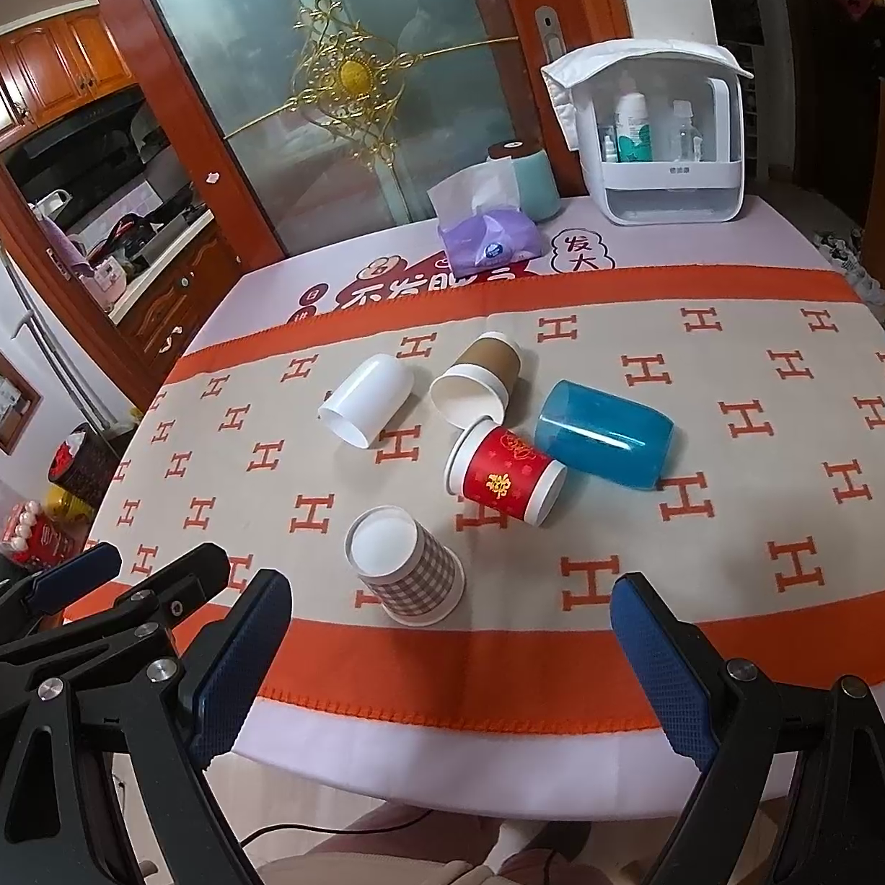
Suppose the picture is spun 180°: on which side of the blue plastic cup at [604, 433] does the checked paper cup at [405, 570] land, right or left?
=> Right.
Suppose a robot drags the blue plastic cup at [604, 433] a little to the right. Relative to the image, is that toward the centre or away from the centre?
=> Away from the centre.
If a strip of tape covers one side edge of the picture far enough to hide the red paper cup at [507, 476] but not the white cup at [366, 398], which edge is it on: left or right?
=> Right.
